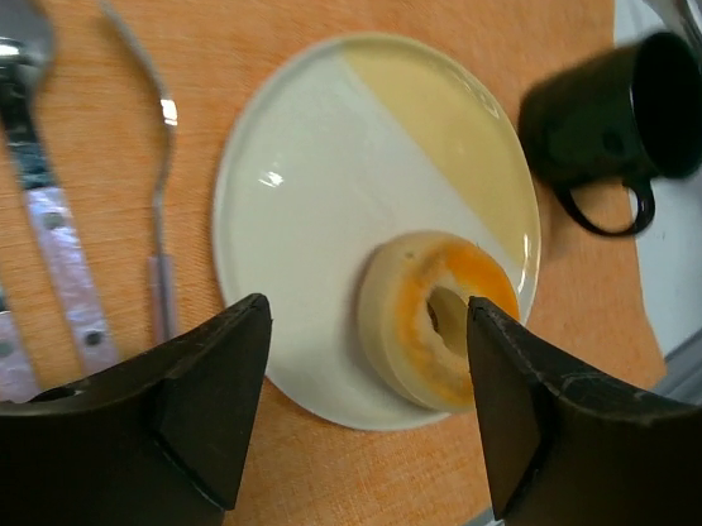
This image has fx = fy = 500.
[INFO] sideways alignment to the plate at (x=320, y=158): 3 cm to the left
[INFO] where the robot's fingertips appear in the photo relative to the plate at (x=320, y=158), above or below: below
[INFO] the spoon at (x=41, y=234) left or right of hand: left
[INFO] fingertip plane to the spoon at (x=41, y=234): 3 cm
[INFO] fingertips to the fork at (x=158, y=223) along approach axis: 6 cm
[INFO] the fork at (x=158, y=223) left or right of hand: left
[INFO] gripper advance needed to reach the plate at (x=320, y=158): 11 cm
